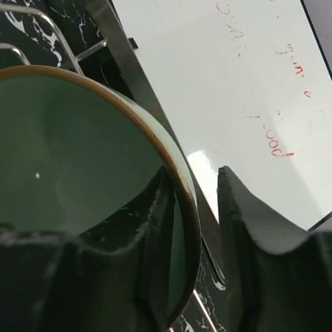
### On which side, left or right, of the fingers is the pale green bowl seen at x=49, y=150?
Left!

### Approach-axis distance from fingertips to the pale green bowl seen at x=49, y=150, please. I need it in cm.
Approximately 1.9 centimeters.

